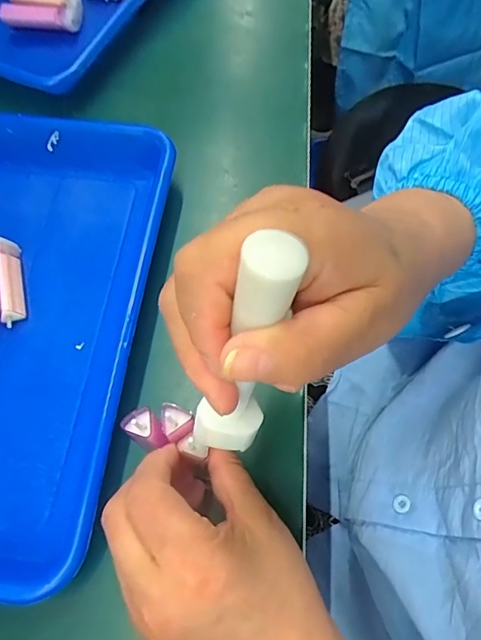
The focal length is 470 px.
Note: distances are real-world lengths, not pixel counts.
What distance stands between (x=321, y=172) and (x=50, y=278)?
0.471 meters

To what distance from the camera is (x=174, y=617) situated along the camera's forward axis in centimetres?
17.6

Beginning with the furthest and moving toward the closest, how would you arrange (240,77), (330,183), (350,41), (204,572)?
(350,41)
(330,183)
(240,77)
(204,572)

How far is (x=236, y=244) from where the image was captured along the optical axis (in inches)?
5.89

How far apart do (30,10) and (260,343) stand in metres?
0.468

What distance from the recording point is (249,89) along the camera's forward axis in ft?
1.408

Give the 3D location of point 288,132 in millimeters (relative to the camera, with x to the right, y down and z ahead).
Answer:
(40, -153, 405)

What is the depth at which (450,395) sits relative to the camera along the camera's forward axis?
1.078 ft

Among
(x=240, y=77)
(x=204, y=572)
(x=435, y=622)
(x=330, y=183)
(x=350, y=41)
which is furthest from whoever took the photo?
(x=350, y=41)

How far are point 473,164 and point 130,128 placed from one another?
0.255 meters

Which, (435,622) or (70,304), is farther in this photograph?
(70,304)

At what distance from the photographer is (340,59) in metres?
0.840

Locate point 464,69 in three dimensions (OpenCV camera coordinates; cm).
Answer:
(37.2, -41.0, 80.4)

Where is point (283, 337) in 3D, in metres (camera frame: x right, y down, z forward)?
(0.014, 0.006, 0.148)

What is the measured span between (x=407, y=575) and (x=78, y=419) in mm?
238

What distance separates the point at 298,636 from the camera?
0.616 ft

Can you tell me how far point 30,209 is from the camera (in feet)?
1.264

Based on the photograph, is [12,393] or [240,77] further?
[240,77]

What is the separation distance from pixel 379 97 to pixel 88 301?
1.862 ft

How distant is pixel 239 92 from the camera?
0.430 metres

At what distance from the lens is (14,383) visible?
0.318 metres

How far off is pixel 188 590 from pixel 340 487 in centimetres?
26.6

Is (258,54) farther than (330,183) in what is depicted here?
No
